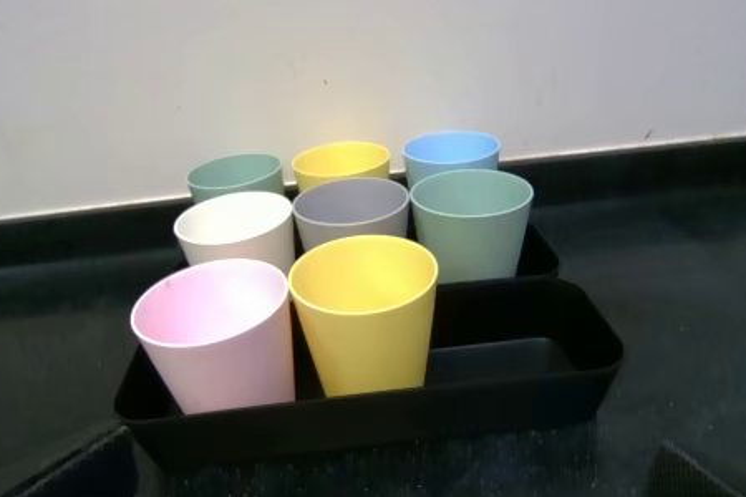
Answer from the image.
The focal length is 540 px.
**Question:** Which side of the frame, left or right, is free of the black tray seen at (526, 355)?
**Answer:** Left

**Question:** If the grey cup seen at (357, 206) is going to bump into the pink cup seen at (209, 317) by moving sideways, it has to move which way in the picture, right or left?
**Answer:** Left

